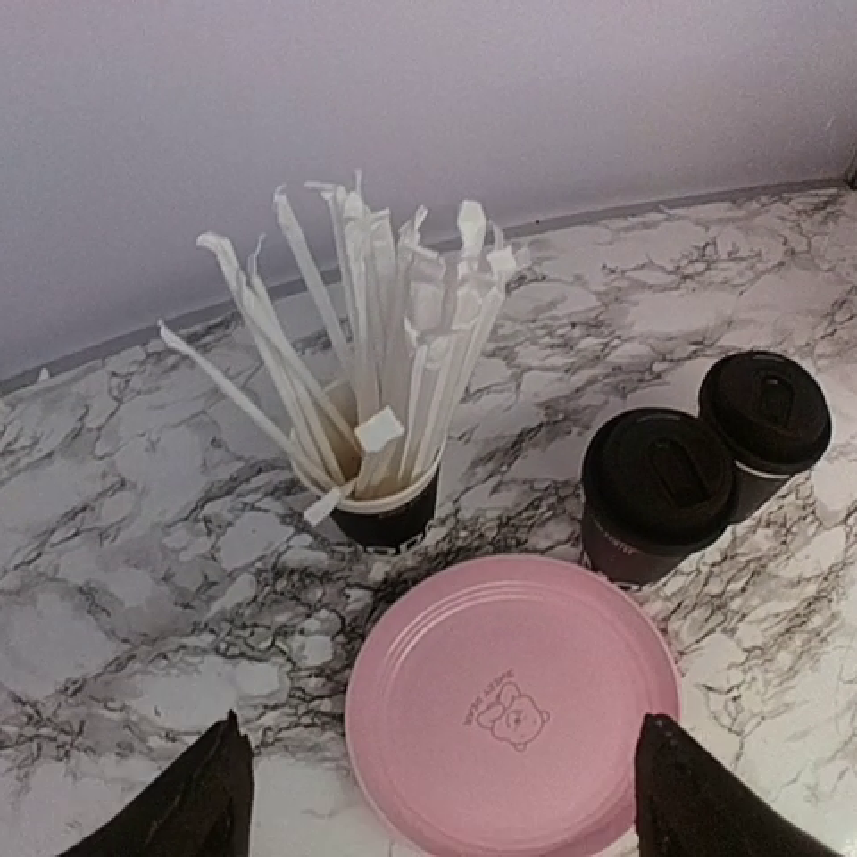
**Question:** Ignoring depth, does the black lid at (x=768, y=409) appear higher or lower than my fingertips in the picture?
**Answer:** Higher.

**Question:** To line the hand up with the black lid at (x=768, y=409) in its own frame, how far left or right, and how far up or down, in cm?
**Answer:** Right by 19.3 cm and down by 2.8 cm.

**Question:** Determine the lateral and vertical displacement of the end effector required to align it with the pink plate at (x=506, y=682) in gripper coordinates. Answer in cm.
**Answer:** Right by 4.2 cm and down by 19.5 cm.

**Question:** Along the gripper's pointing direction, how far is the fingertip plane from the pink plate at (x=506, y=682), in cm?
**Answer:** ~19.4 cm.

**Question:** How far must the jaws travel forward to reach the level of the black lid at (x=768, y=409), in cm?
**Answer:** ~23.3 cm.

